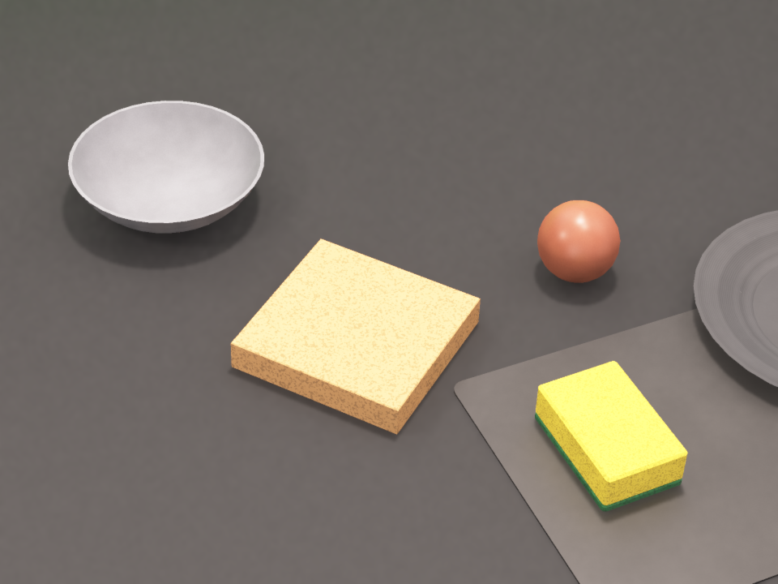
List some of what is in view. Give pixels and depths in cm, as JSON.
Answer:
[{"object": "ball", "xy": [579, 241], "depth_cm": 143.9}, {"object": "bowl", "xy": [166, 165], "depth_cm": 157.3}]

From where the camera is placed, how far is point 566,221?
1444 millimetres

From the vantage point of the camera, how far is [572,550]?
1.28 m

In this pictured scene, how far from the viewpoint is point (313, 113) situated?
1642 millimetres

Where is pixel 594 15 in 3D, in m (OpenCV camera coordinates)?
(0.200, -0.269, 1.769)

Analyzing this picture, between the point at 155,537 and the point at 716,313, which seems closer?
the point at 155,537

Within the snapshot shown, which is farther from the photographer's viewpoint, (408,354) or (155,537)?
(408,354)

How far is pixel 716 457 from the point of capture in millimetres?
1346

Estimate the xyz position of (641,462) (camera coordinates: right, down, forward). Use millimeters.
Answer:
(179, 121, 1292)

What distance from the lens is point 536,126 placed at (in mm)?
1637

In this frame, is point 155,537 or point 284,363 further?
point 284,363

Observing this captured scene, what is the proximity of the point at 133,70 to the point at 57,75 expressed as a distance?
0.07m

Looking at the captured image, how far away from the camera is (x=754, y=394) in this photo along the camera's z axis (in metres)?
1.39

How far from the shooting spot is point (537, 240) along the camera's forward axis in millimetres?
1472

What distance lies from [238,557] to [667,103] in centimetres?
64.8

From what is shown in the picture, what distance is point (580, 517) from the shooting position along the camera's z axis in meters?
1.30

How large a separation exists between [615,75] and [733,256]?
10.99 inches

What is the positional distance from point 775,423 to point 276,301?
0.39m
